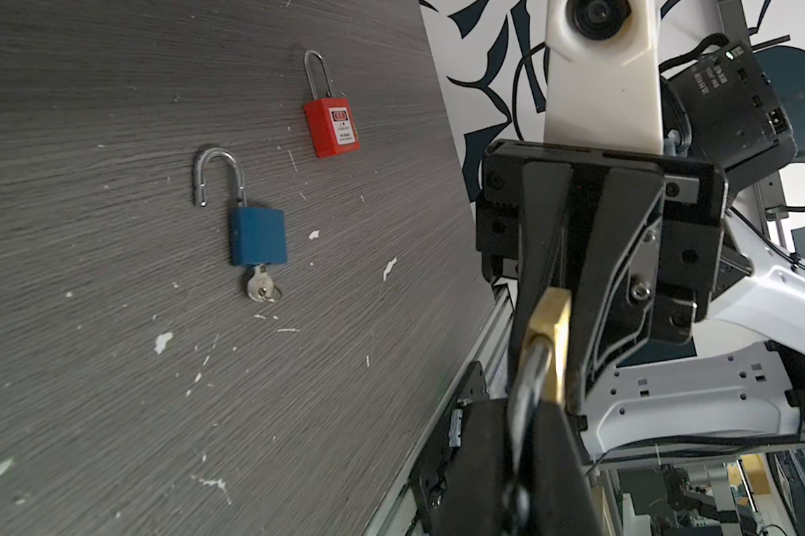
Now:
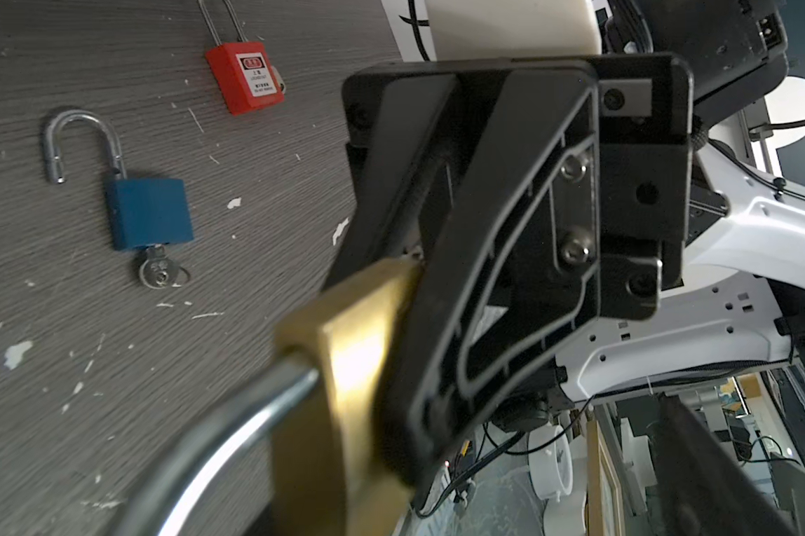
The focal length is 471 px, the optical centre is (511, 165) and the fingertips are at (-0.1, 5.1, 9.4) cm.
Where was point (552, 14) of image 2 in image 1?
[635, 128]
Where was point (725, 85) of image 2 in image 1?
[743, 161]
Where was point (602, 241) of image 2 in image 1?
[657, 286]
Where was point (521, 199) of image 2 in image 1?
[626, 255]
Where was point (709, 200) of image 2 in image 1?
[737, 259]
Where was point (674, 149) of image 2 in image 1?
[711, 229]
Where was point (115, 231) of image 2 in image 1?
[233, 249]
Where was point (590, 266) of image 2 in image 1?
[649, 302]
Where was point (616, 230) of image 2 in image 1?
[666, 279]
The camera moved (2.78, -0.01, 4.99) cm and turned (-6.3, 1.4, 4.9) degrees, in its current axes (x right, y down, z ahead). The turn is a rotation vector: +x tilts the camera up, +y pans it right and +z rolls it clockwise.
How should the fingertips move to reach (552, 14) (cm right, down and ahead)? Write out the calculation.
Same point in image 1: (635, 128)
Lens distortion: small
Corrected for the turn = (635, 128) rotated by (6.3, -1.4, -4.9) degrees = (619, 66)
Shift in x = 619 - 552 = 67 px
Pixels from centre = 619 - 511 = 108 px
Depth = (focal length * move right - pixels from centre * move ahead) / shift = (471 * 2.78 - 108 * 4.99) / 67 = (1309.38 - 538.92) / 67 = 770.46 / 67 = 11.5 cm
Right of the camera ≈ 1.0 cm
Down from the camera ≈ -3.4 cm
From the fingertips = (right, down, depth) - fingertips = (1.0, -3.4, 11.5) - (-0.1, 5.1, 9.4) = (1.1, -8.5, 2.1) cm
Would the fingertips close on that exact spot? no
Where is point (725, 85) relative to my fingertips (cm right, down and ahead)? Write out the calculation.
Same point in image 1: (743, 161)
Lens distortion: small, but non-square pixels can throw off triangulation
Depth by eye ≈ 19.6 cm
Right of the camera ≈ 8.9 cm
Down from the camera ≈ -3.1 cm
From the fingertips = (right, down, depth) - fingertips = (8.9, -3.1, 19.6) - (-0.1, 5.1, 9.4) = (9.0, -8.2, 10.2) cm
Would the fingertips close on that exact spot? no
